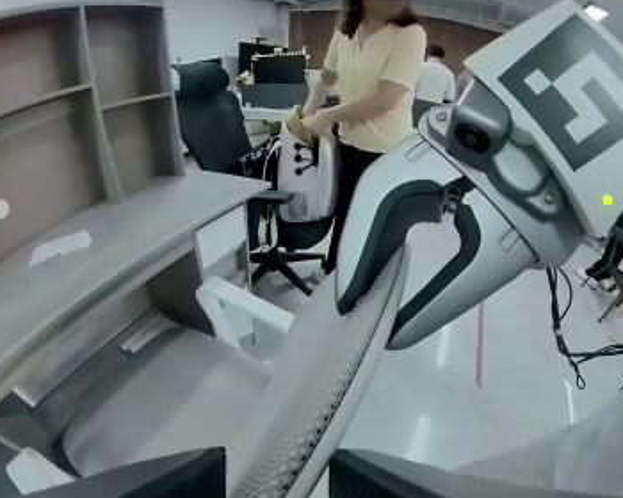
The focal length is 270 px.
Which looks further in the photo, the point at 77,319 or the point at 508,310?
the point at 508,310

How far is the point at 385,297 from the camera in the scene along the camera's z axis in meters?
0.139

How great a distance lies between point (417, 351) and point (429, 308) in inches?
49.06

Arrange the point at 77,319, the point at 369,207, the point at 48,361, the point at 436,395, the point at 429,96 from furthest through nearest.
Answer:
the point at 429,96 > the point at 436,395 > the point at 48,361 > the point at 77,319 > the point at 369,207

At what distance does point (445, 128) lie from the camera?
5.31 inches

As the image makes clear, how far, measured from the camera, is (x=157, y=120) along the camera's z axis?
0.824 metres

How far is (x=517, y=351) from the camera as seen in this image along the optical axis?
1238mm

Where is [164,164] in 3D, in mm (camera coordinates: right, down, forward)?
(-515, -326, 901)

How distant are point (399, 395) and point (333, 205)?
852 mm

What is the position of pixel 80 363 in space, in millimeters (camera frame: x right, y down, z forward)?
(-774, 344, 651)

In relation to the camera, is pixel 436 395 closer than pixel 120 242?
No

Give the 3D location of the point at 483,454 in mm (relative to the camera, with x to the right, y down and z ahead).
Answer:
(713, 759, 767)

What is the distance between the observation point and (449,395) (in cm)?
99.6

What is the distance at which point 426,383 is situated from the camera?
104.8 centimetres

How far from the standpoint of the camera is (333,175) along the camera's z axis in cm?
107.1

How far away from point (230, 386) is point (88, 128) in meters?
0.807

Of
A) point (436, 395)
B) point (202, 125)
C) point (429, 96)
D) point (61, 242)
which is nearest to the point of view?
point (61, 242)

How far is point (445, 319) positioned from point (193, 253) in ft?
2.190

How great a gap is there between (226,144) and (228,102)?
272mm

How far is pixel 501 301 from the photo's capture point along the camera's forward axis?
1603 mm

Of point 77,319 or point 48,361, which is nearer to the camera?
point 77,319

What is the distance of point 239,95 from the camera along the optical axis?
115.34 inches

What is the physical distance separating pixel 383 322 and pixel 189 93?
1364mm
